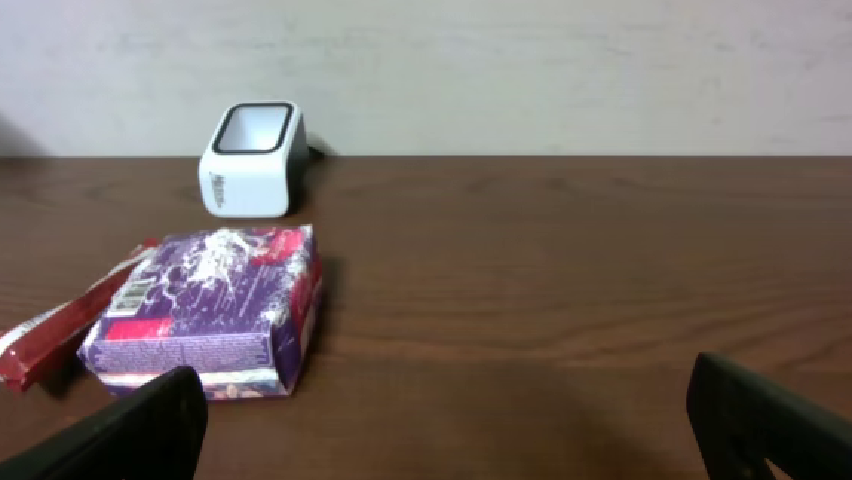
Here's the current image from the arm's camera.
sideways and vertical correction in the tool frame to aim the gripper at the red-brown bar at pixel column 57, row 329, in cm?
left 24.6; down 11.5
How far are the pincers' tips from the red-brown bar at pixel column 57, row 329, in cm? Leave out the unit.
32.6
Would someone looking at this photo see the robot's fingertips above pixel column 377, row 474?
yes
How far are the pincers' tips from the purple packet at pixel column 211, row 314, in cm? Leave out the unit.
22.4
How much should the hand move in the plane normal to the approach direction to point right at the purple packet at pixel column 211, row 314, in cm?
left 13.1; down 8.8
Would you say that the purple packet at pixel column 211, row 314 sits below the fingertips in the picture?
no
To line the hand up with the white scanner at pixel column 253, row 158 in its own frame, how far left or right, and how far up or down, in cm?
left 17.7; down 5.7
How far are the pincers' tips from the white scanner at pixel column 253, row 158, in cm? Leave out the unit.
41.6
